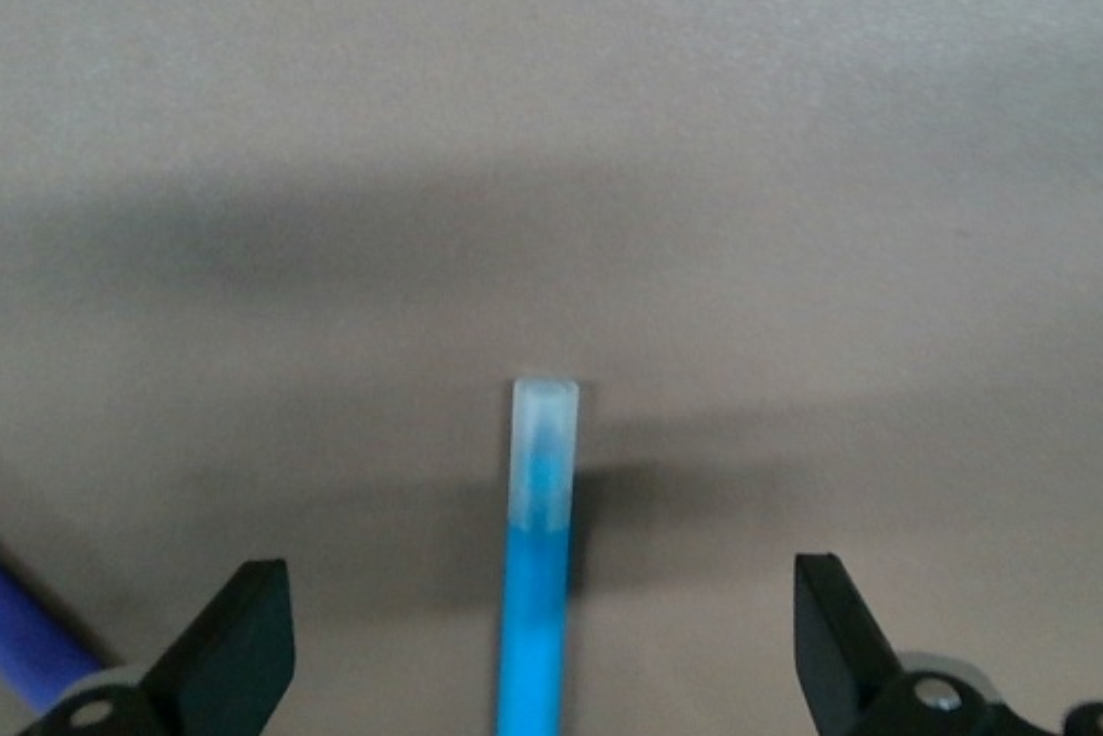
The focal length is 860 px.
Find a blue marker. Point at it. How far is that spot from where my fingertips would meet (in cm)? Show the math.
Where the fingertips would meet: pixel (543, 571), depth ≈ 16.4 cm
Blue marker: pixel (547, 405), depth ≈ 20.0 cm
Ahead = object depth − fingertip depth = 20.0 − 16.4 = 3.6 cm
Right of the fingertips ≈ -0.2 cm
Down from the fingertips ≈ -2.6 cm
Straight-line distance = √(ahead² + right² + down²) = √(3.6² + (-0.2)² + (-2.6)²) = 4.4 cm
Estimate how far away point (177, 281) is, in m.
0.199
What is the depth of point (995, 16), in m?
0.185
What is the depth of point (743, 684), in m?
0.217
